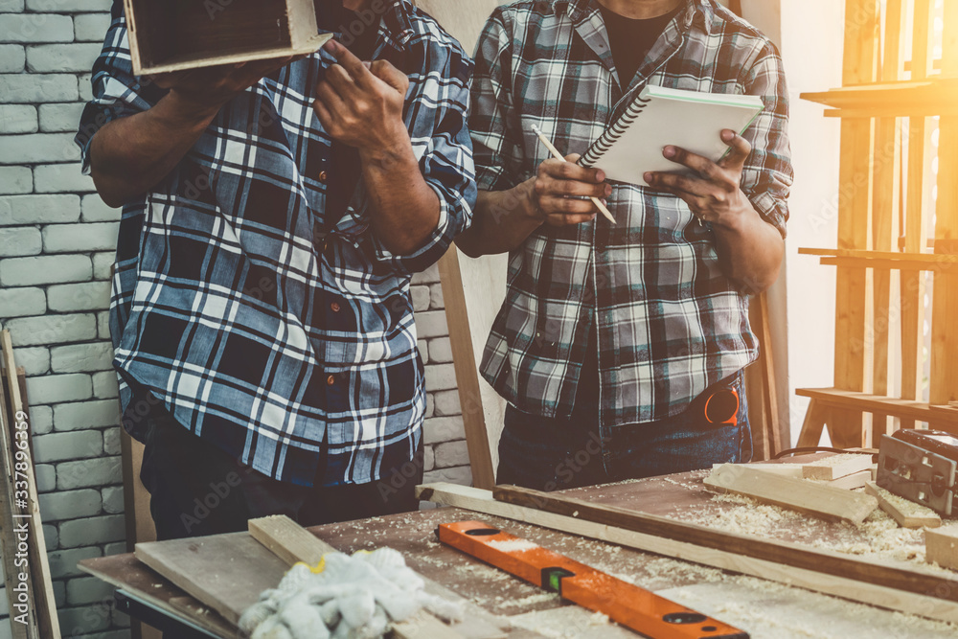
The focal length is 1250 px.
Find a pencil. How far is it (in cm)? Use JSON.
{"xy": [563, 159], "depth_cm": 186.5}
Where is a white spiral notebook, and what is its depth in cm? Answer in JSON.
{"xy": [667, 129], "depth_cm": 169.0}
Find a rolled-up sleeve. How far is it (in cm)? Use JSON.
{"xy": [440, 150], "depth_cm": 182.1}
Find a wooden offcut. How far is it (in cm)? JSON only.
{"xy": [793, 493], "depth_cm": 161.8}
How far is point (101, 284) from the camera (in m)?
2.783
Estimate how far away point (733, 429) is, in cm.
196.7
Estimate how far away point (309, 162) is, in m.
1.730
